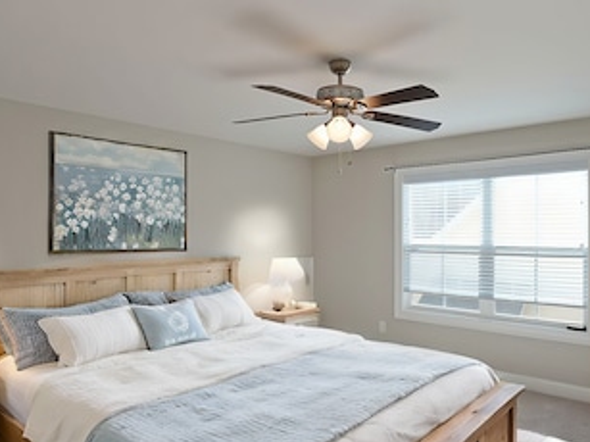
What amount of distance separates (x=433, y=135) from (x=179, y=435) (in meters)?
3.68

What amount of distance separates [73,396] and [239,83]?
2.03 metres

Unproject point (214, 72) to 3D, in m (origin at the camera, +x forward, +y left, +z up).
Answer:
(2.96, 0.46, 0.87)

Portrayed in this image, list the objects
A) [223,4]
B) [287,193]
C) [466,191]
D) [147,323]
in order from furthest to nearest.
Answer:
[287,193] > [466,191] > [147,323] > [223,4]

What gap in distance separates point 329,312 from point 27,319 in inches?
131

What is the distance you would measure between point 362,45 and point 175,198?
2588 millimetres

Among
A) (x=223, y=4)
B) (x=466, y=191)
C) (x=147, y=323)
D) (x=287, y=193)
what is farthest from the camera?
(x=287, y=193)

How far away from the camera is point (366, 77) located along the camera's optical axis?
118 inches

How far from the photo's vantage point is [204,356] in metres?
3.28

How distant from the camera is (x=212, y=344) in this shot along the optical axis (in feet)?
11.7

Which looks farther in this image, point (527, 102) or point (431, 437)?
point (527, 102)

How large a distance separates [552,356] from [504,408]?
185 cm

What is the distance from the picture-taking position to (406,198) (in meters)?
5.19

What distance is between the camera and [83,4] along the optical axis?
2.18 meters

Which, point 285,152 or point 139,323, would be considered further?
point 285,152

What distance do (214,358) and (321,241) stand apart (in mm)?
2863

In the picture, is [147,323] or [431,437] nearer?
[431,437]

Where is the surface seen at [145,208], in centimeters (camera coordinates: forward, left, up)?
(435, 127, 10)

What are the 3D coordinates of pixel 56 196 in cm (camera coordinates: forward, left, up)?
(386, 178, 17)

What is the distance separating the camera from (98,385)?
107 inches

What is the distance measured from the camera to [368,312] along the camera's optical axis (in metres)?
5.47

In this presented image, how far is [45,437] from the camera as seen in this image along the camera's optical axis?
2548mm

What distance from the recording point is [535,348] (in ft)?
14.1
